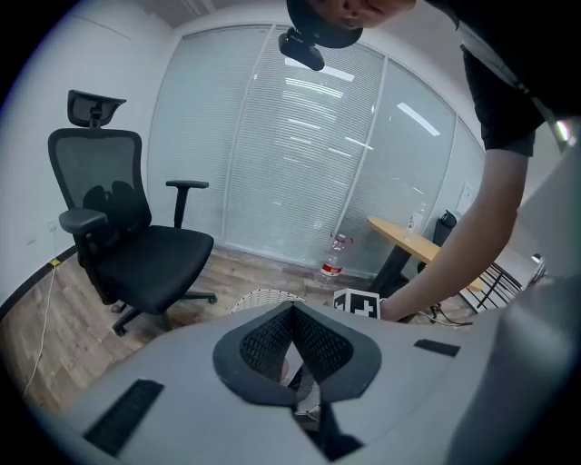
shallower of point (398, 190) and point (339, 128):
point (339, 128)
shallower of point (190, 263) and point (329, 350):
point (329, 350)
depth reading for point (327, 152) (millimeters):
1011
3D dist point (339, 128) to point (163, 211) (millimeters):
1830
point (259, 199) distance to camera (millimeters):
1176
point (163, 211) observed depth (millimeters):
1111
